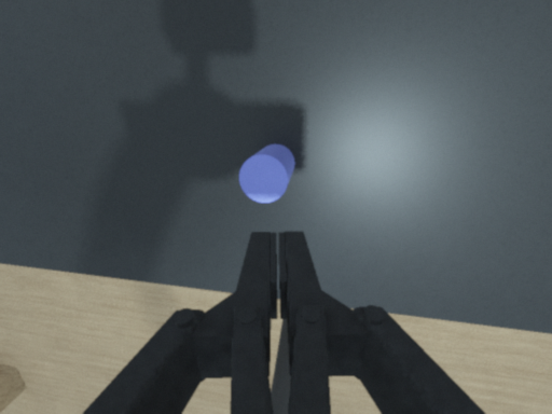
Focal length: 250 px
What's the camera's distance to the cylinder at (267, 174)? No need to be exact. 7 inches
What's the camera's distance to pixel (542, 196)? No need to be exact. 9 inches
What's the camera's distance to pixel (496, 28)? No need to be exact. 7 inches
